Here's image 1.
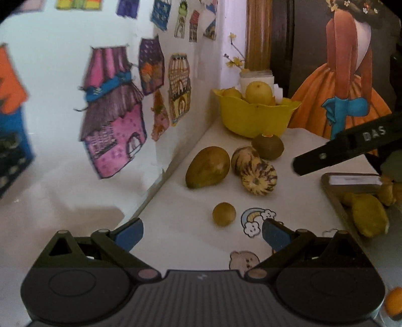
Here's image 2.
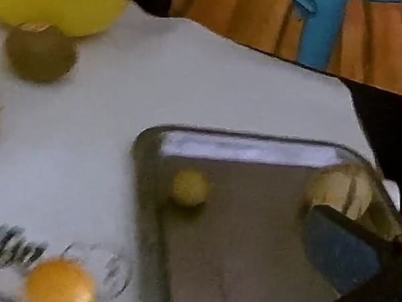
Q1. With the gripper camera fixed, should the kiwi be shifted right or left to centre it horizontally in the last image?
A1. right

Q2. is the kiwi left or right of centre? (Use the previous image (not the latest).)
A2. right

